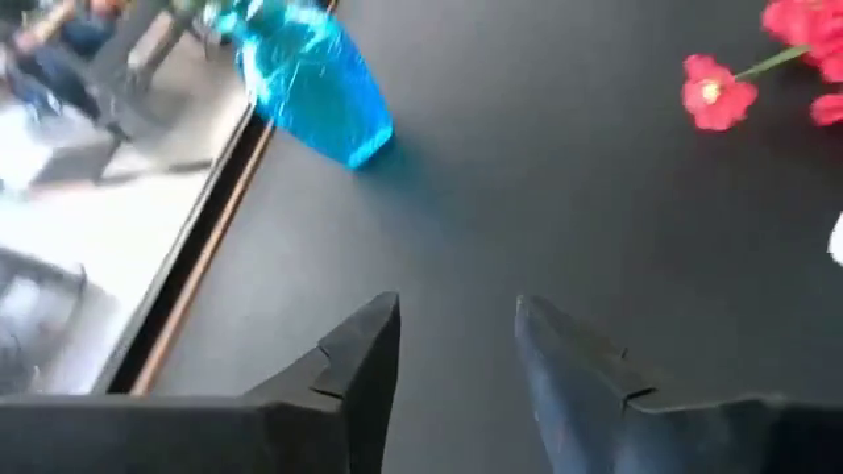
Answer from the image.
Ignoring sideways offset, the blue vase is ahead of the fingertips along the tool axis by 180 mm.
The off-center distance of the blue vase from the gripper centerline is 76 mm left.
